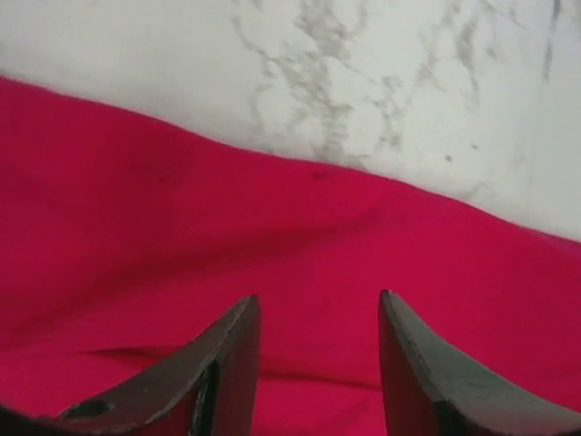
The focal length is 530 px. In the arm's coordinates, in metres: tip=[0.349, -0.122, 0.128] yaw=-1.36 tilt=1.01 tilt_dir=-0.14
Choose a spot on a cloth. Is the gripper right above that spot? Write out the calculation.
Cloth: pixel (92, 230)
Going straight down, the gripper lands at: (207, 291)
Offset right in the picture ~ -0.049 m
Offset up in the picture ~ 0.027 m
Picture right, in the arm's axes = (cos(yaw), sin(yaw)) = (cos(-1.36), sin(-1.36)) = (0.209, -0.978)
Picture up, in the arm's axes = (-sin(yaw), cos(yaw)) = (0.978, 0.209)
Move = offset right * picture right + offset up * picture up = -0.049 * (0.209, -0.978) + 0.027 * (0.978, 0.209) = (0.016, 0.054) m
Target = tip + move = (0.349, -0.122) + (0.016, 0.054) = (0.365, -0.068) m
Distance to move = sqrt(0.016**2 + 0.054**2) = 0.056 m
Lined up (within 0.02 m)? 0.056 >= 0.02, so no
